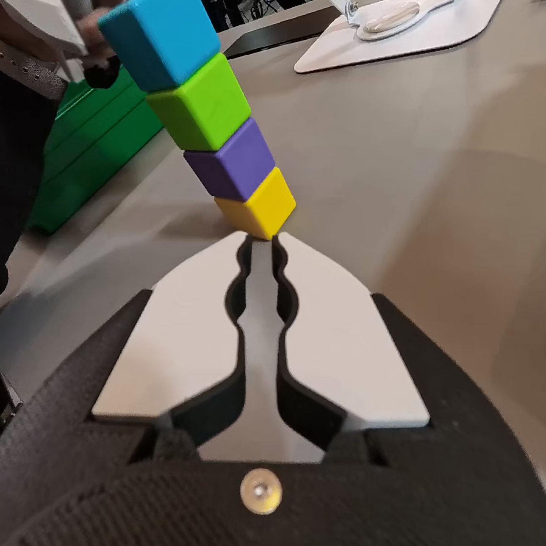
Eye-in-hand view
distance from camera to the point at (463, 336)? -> 0.172 meters
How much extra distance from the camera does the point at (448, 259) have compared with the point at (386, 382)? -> 0.125 meters
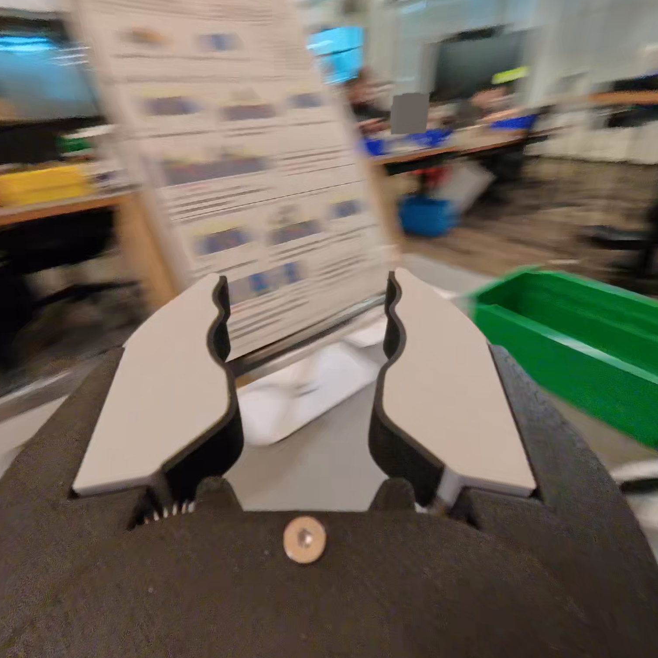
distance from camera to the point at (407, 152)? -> 2.584 meters
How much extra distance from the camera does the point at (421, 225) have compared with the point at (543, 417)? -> 3.020 meters
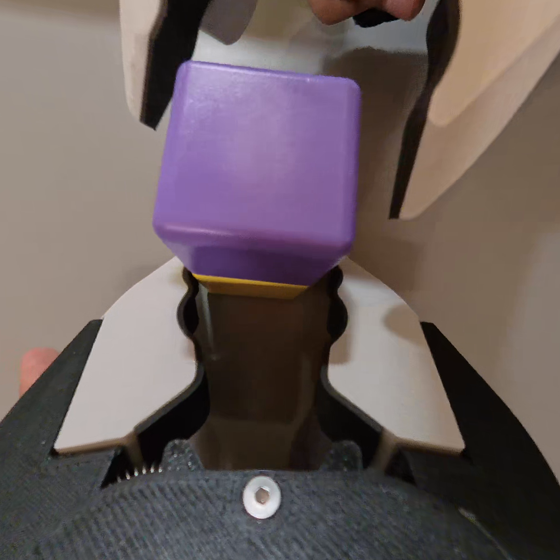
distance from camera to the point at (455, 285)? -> 0.155 meters
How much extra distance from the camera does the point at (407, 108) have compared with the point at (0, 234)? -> 0.032 meters
